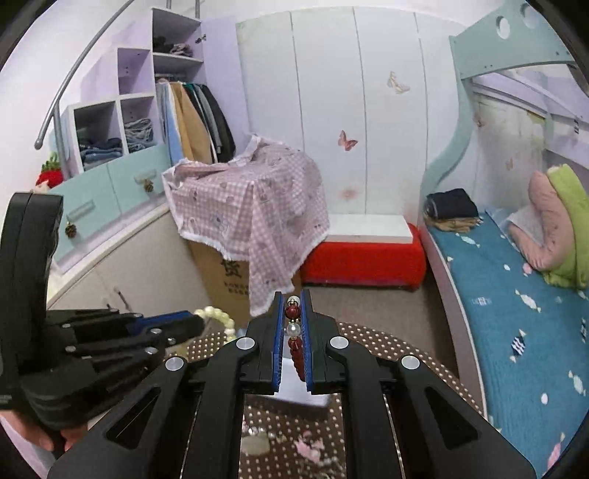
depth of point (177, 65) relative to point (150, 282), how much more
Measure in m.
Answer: 0.136 m
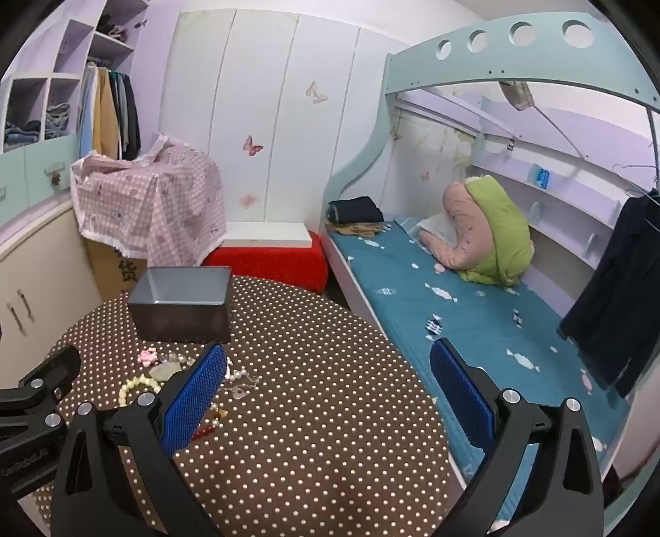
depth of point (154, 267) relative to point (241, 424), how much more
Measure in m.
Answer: 0.111 m
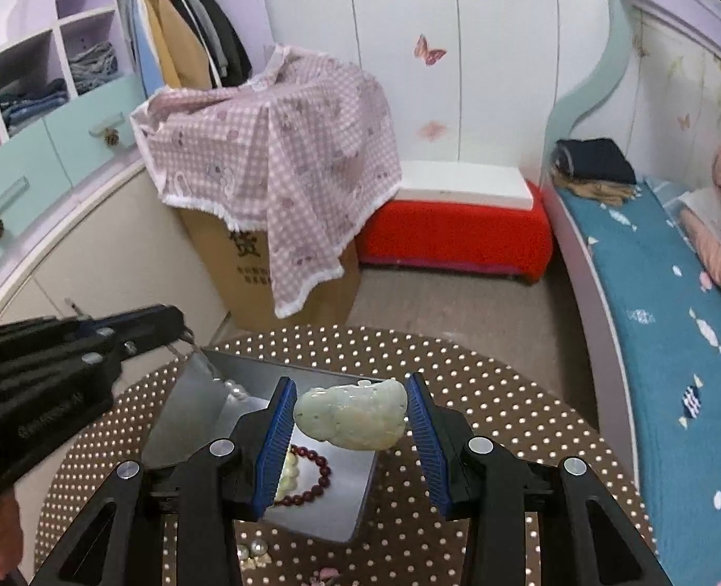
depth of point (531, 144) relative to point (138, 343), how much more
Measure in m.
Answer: 1.047 m
